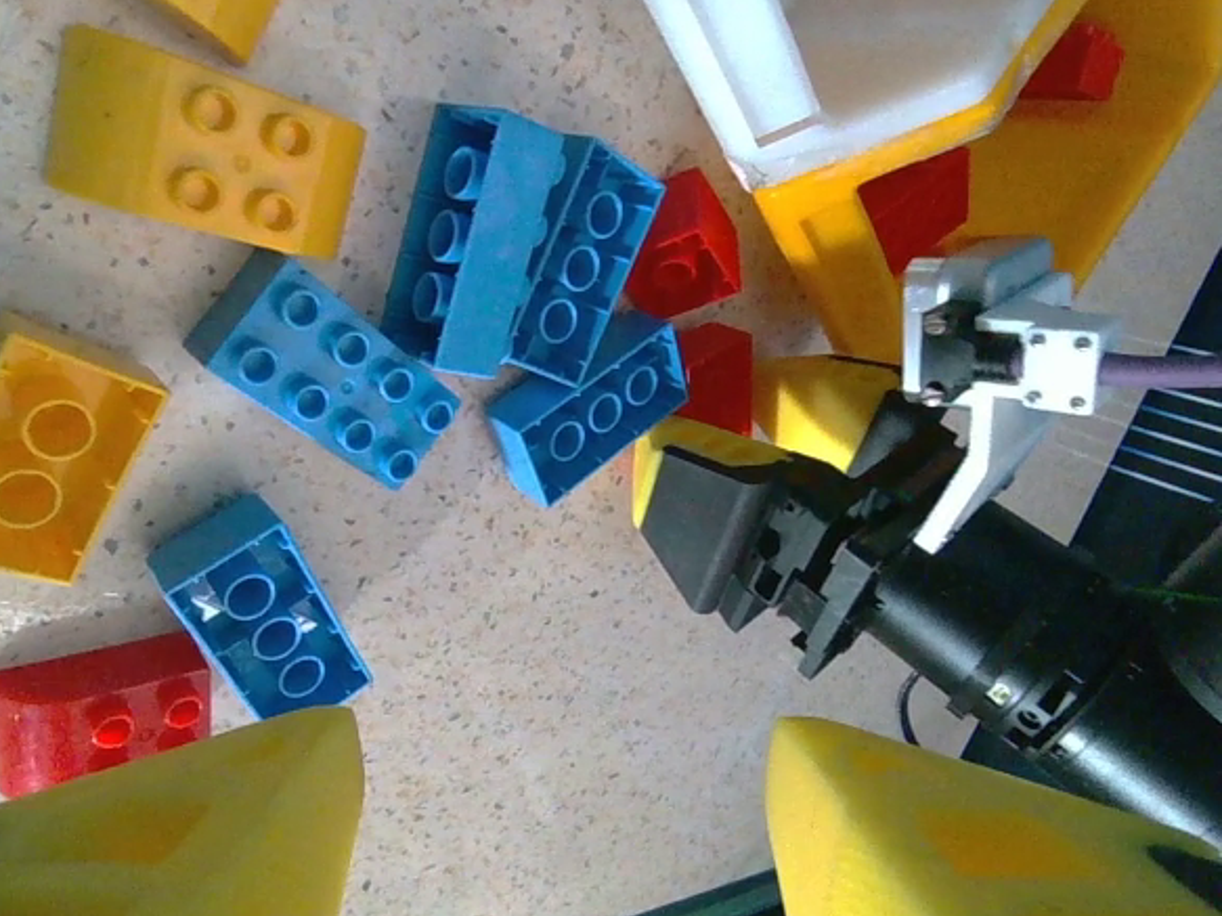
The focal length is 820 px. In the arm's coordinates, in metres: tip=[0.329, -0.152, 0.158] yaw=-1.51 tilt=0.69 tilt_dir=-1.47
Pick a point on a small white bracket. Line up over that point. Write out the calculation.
Small white bracket: at (1013, 351)
Going straight down, the gripper lands at: (180, 392)
Offset right in the image: about 0.159 m
Offset up in the image: about 0.009 m
Image right, in the arm's axes = (cos(yaw), sin(yaw)) = (cos(-1.51), sin(-1.51)) = (0.061, -0.998)
Image up, in the arm's axes = (-sin(yaw), cos(yaw)) = (0.998, 0.061)
Move = offset right * image right + offset up * image up = 0.159 * (0.061, -0.998) + 0.009 * (0.998, 0.061) = (0.019, -0.158) m
New position = tip + move = (0.329, -0.152) + (0.019, -0.158) = (0.348, -0.310) m
Distance to move = sqrt(0.019^2 + (-0.158)^2) = 0.159 m
Lined up already (within 0.02 m)? 0.159 >= 0.02, so no
